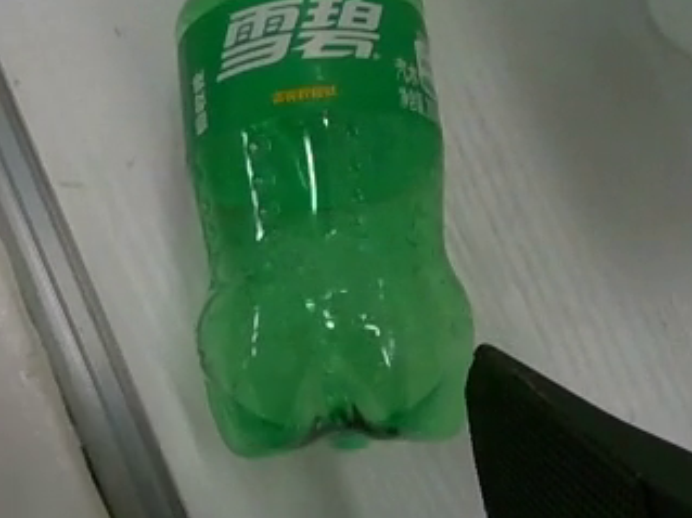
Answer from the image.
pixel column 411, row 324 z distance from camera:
17.6cm
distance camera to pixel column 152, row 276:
23.3cm
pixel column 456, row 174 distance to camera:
23.0cm
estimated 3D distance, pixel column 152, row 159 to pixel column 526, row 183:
10.1cm
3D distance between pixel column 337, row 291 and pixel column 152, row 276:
8.0cm
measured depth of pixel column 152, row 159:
23.5cm
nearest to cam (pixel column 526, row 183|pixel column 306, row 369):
Pixel column 306, row 369
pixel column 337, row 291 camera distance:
17.2cm
